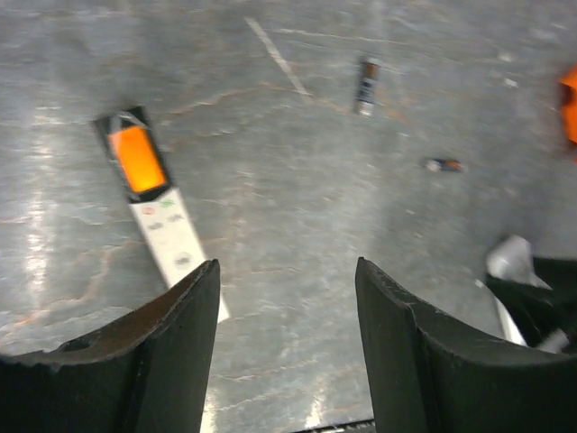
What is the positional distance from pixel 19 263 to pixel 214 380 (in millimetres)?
164

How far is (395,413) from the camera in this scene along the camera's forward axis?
9.1 centimetres

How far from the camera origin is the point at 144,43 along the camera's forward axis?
0.23m

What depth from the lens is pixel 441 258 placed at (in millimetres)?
379

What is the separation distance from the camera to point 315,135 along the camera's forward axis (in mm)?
293

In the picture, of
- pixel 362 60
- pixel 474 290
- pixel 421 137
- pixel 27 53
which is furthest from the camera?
pixel 474 290

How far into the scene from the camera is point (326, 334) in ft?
1.13

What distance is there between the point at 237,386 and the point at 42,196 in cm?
20.6

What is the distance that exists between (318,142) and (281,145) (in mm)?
30

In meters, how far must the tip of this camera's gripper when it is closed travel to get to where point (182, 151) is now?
0.14

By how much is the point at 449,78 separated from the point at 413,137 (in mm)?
60

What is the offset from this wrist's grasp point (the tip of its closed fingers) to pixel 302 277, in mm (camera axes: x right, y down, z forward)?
(12, 30, 171)

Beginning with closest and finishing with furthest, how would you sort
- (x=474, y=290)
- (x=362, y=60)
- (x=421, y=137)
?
(x=362, y=60), (x=421, y=137), (x=474, y=290)

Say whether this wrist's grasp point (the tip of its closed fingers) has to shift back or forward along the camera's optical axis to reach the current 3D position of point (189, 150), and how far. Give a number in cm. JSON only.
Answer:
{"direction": "forward", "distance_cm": 11.0}

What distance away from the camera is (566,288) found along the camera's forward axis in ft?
1.22

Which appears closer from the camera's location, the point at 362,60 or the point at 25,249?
the point at 25,249

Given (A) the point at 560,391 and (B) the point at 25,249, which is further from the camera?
(B) the point at 25,249

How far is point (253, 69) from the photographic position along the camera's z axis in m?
0.26

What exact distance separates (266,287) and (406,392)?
230mm

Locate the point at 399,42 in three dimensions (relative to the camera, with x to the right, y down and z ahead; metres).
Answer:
(0.087, -0.136, 0.301)

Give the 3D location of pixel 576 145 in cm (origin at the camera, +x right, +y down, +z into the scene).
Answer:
(31.8, -7.8, 42.0)

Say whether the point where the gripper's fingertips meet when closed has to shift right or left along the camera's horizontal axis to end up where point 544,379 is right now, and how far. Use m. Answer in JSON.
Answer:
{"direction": "right", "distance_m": 0.029}

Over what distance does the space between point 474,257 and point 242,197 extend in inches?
10.24

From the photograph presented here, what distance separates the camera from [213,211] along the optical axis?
0.28 m

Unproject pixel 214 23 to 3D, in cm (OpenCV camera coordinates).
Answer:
(-4.7, -12.2, 24.5)

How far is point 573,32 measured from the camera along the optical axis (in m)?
0.38

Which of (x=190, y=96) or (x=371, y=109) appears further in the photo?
(x=371, y=109)
